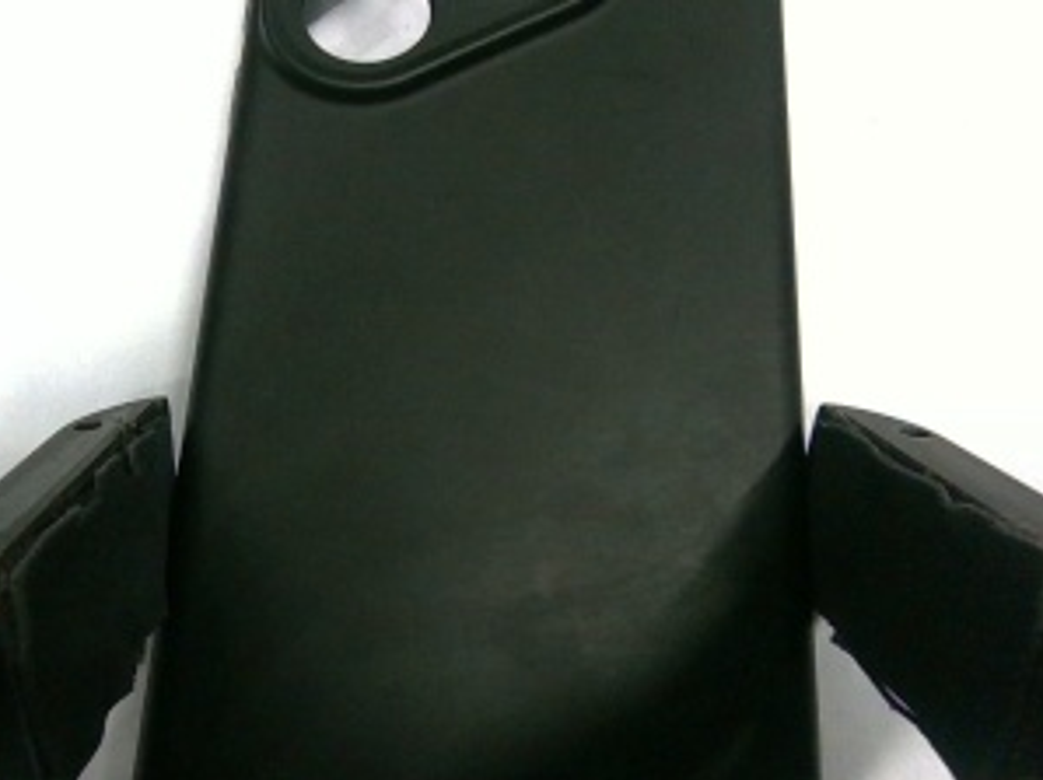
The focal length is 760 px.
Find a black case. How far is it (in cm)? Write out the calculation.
Location: (484, 648)
Edges: (190, 419), (799, 419)
Span in the image = 799 - 190 = 609 px
Physical span ≈ 6.9 cm
Depth = focal length × physical span / span in the image = 760 × 6.9 / 609 = 8.6 cm
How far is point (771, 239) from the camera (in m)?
0.09
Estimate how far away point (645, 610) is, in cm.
7.9
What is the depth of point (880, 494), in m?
0.07
